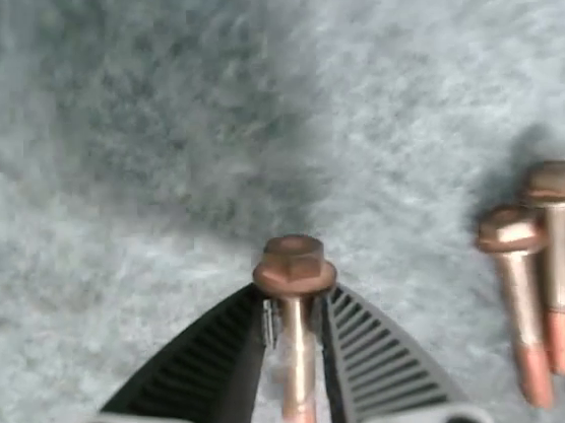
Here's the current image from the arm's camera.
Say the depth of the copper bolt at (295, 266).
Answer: 113 millimeters
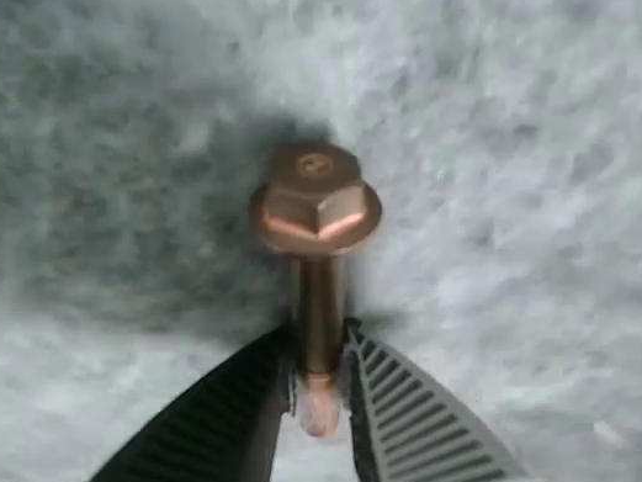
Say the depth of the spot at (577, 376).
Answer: 121 millimeters
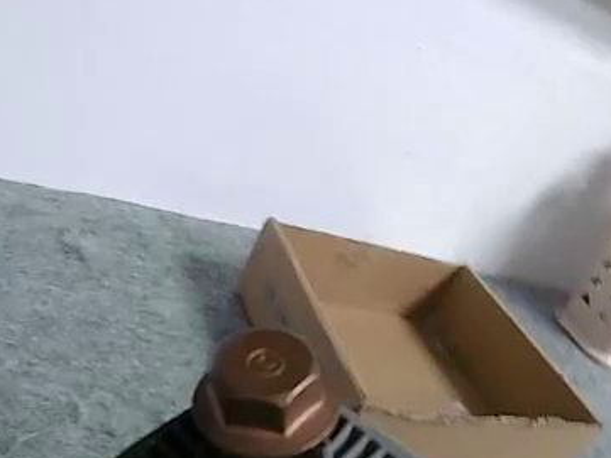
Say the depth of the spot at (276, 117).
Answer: 532 millimeters
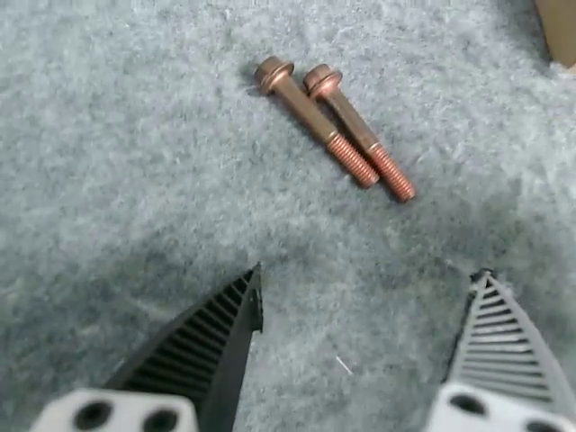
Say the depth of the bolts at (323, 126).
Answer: 187 millimeters
